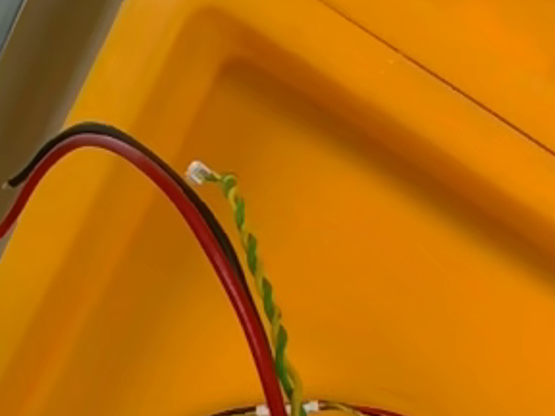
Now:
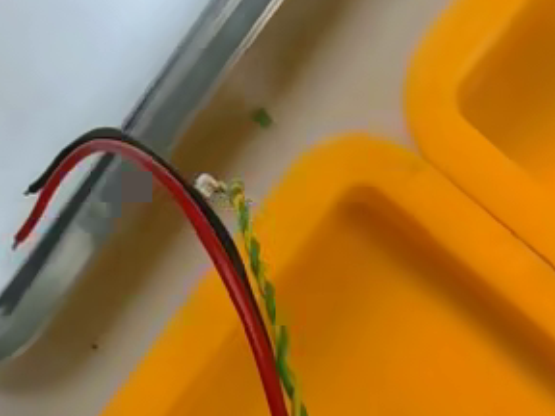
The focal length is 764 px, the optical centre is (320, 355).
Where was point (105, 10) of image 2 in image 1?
out of view
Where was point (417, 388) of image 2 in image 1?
[328, 250]
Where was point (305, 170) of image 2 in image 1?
out of view
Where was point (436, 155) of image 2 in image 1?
out of view
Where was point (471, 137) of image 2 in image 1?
out of view
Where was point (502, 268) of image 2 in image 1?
[368, 75]
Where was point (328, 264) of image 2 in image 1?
[214, 130]
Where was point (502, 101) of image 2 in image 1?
out of view
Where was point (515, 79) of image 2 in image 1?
out of view
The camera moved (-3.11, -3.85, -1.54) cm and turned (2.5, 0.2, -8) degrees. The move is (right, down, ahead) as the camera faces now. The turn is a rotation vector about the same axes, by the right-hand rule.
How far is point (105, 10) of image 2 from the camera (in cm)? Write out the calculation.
Same point in image 1: out of view, so can't triangulate
Estimated depth ~ 27.2 cm
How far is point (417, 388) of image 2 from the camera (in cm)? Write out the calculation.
Same point in image 1: (328, 250)
Lens distortion: small
With the camera's turn undone = (328, 250) rotated by (-2.5, -0.2, 8) degrees = (337, 286)
Disparity in y = 286 - 388 = -102 px
Pixels from centre = 286 - 355 = -69 px
Depth = (focal length * move down - pixels from centre * move ahead) / disparity = (764 * (-3.85) - (-69) * (-1.54)) / (-102) = (-2941.4 - 106.26) / (-102) = -3047.66 / (-102) = 29.9 cm
